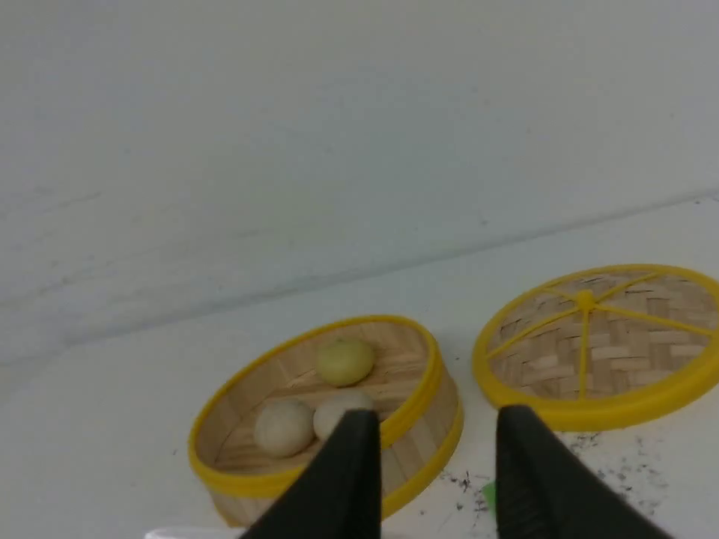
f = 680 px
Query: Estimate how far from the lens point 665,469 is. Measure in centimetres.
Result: 41.9 cm
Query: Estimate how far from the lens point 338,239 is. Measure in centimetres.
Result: 91.5 cm
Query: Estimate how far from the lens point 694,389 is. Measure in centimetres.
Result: 45.8 cm
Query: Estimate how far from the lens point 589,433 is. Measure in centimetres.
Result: 47.7 cm
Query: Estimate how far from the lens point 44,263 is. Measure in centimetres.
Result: 110.5 cm
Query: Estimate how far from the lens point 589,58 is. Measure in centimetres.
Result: 70.2 cm
